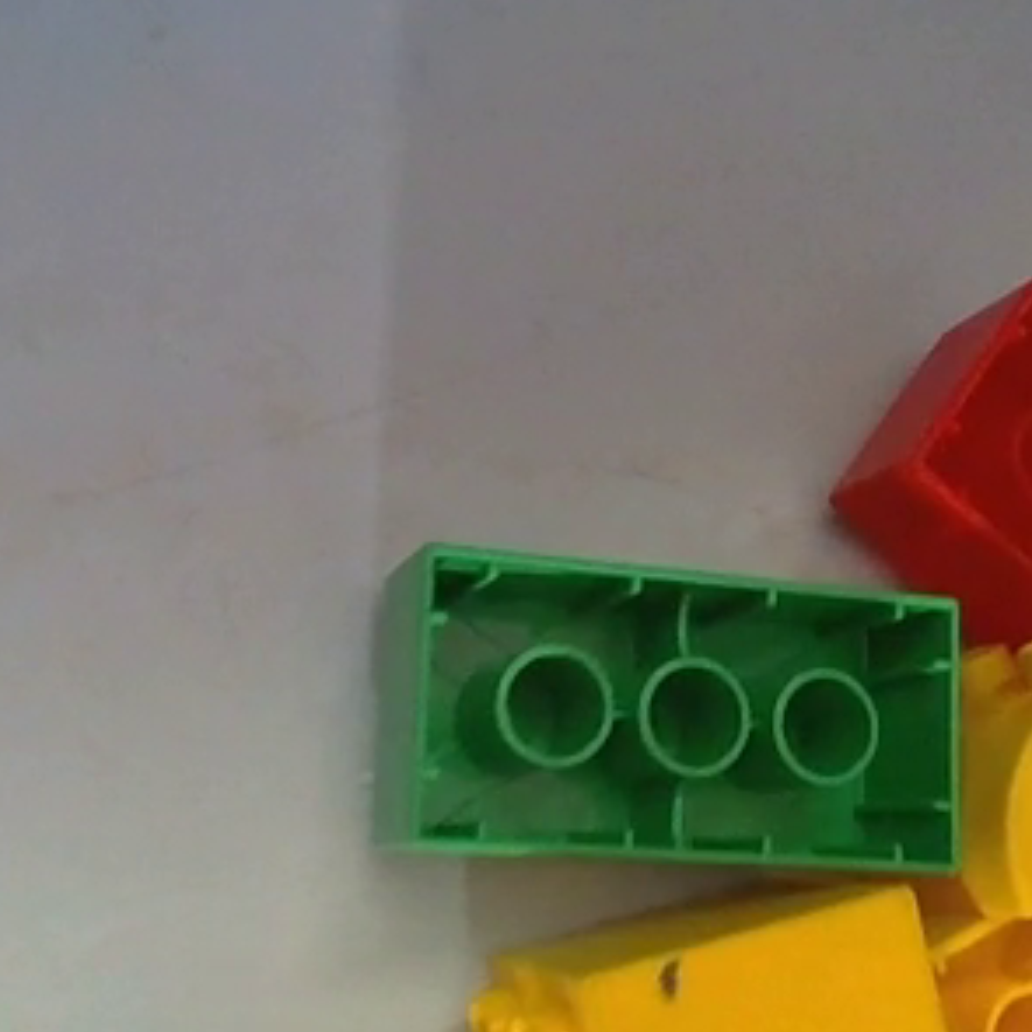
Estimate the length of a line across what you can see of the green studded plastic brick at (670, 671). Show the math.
Physical size ≈ 3.1 cm
Opposite edges: (663, 854), (675, 571)
Size in the image = √((675 − 663)² + (854 − 571)²) = 283 px
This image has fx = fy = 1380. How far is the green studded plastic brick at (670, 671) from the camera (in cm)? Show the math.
Depth = focal length × physical size ÷ size in the image = 1380 × 3.1 ÷ 283 = 15.1 cm
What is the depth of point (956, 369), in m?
0.166
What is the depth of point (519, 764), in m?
0.146
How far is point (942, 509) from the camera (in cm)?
16.1
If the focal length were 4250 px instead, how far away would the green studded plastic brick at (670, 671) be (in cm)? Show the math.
Depth = focal length × physical size ÷ size in the image = 4250 × 3.1 ÷ 283 = 46.6 cm
